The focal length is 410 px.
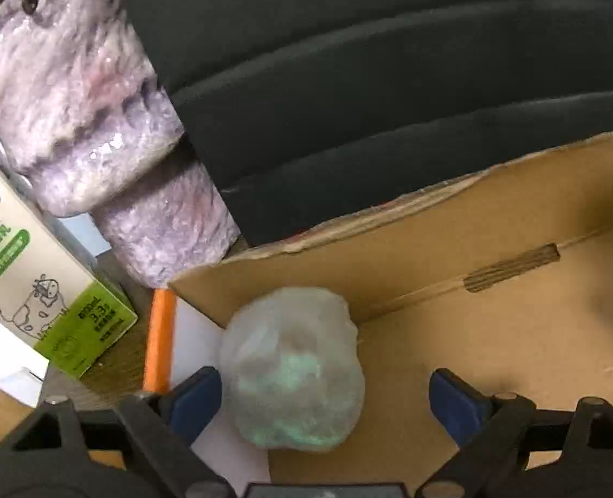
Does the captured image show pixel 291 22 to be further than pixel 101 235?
No

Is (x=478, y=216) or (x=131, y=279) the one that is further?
(x=131, y=279)

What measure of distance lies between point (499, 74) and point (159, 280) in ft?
0.831

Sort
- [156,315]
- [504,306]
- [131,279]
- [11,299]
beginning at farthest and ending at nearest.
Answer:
[131,279]
[11,299]
[504,306]
[156,315]

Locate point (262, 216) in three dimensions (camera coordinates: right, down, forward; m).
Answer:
(-0.026, -0.020, 0.242)

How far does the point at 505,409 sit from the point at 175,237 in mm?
223

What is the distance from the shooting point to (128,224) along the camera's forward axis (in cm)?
24.0

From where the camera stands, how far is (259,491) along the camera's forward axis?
0.058 meters

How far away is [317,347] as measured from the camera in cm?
14.5

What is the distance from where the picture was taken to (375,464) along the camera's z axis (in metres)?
0.152

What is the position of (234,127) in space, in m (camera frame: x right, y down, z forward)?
(-0.038, -0.064, 0.204)

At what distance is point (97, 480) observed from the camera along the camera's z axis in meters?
0.055

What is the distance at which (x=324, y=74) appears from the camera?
0.187 m

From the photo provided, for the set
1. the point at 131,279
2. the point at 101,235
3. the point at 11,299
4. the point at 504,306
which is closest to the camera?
the point at 504,306

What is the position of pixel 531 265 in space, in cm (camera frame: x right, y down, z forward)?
(11.6, 0.7, 18.6)

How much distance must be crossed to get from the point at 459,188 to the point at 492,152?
0.077 metres

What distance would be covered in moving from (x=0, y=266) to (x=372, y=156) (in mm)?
232

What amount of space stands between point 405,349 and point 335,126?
11.9 centimetres

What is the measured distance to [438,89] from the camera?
0.625 ft

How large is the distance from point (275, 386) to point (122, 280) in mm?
214

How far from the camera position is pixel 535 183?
160 millimetres

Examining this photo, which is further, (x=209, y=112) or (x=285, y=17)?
(x=209, y=112)

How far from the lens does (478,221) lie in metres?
0.170
